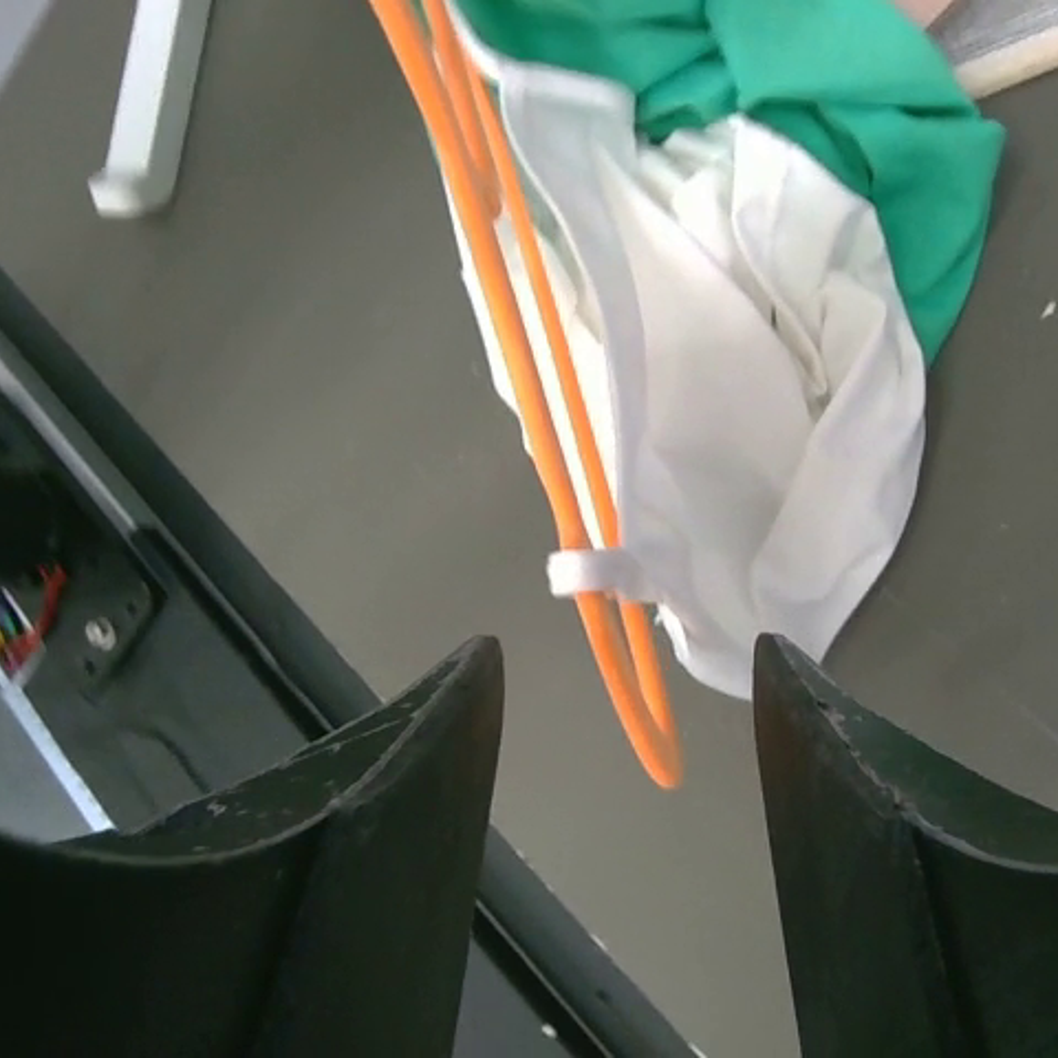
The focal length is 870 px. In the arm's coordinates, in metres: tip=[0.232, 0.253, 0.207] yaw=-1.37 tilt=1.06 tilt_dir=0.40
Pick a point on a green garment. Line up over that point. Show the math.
Green garment: at (825, 89)
Spot straight below the gripper: (799, 660)
Error right in the picture ≈ 0.023 m
Error up in the picture ≈ 0.190 m
Picture right, in the arm's axes = (cos(yaw), sin(yaw)) = (cos(-1.37), sin(-1.37)) = (0.199, -0.980)
Picture up, in the arm's axes = (-sin(yaw), cos(yaw)) = (0.980, 0.199)
Move = error right × picture right + error up × picture up = 0.023 × (0.199, -0.980) + 0.190 × (0.980, 0.199) = (0.191, 0.015) m
Target = tip + move = (0.232, 0.253) + (0.191, 0.015) = (0.423, 0.268) m
Length of the move = √(0.191² + 0.015²) = 0.192 m
Already lined up (within 0.02 m)? 0.192 ≥ 0.02, so no
